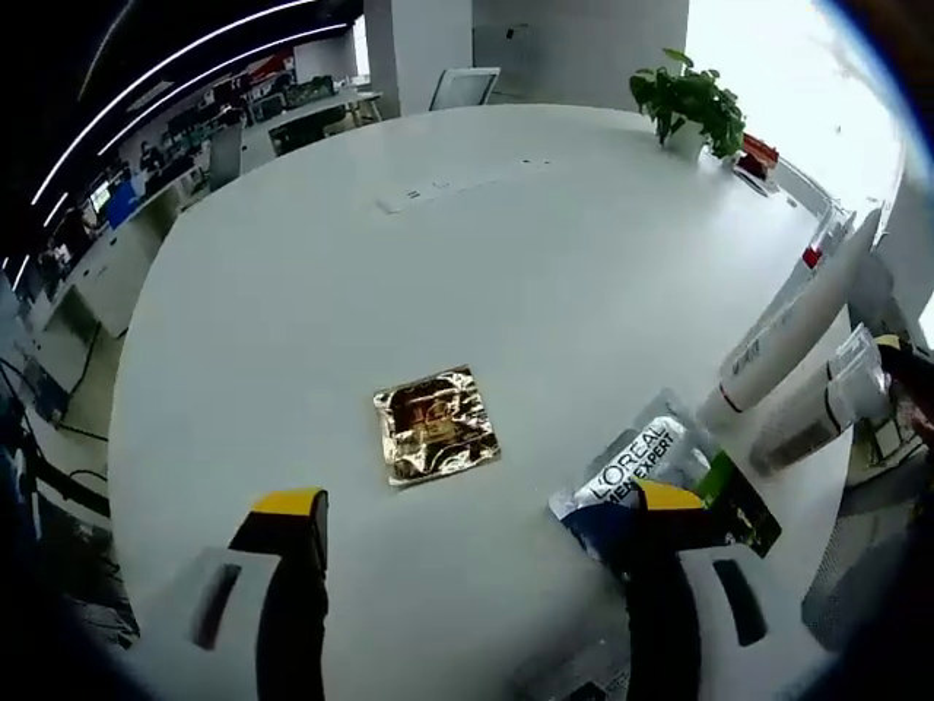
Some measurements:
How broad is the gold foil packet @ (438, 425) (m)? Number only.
0.063

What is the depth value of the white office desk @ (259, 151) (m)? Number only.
1.271

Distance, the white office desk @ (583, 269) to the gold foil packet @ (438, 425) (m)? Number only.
0.185

